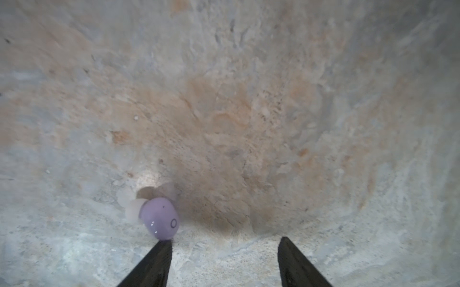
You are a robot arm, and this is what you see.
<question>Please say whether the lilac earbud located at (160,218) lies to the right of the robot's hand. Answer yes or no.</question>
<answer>No</answer>
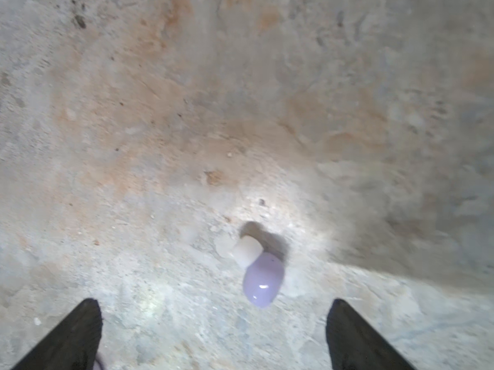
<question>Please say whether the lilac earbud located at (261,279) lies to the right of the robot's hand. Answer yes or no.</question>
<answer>Yes</answer>
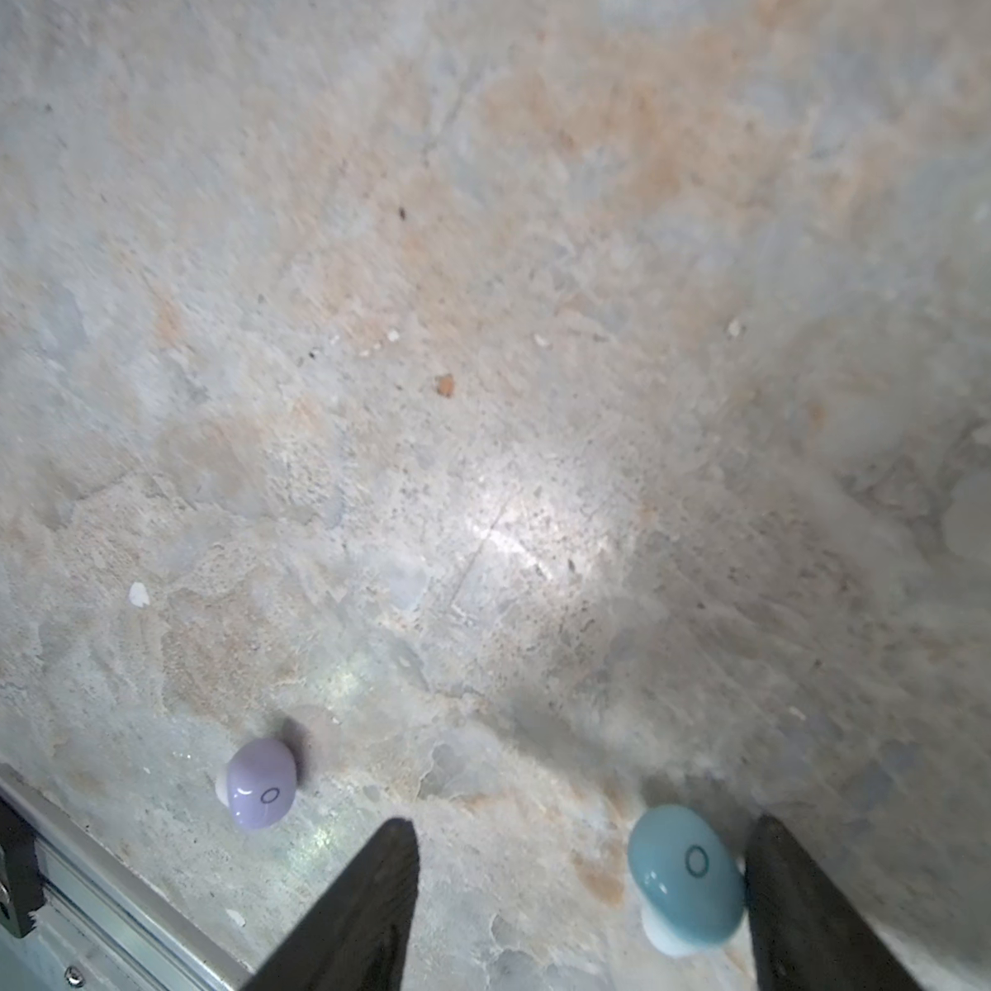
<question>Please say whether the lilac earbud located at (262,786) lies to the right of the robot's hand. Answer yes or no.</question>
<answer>No</answer>
